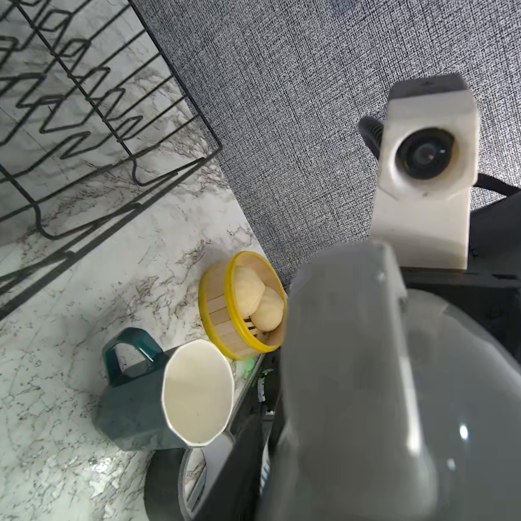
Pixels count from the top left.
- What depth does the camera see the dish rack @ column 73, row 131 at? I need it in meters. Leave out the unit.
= 0.352
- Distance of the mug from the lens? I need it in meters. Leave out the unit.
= 0.233
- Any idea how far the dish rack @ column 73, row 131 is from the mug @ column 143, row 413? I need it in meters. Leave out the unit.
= 0.324
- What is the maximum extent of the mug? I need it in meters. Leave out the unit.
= 0.114
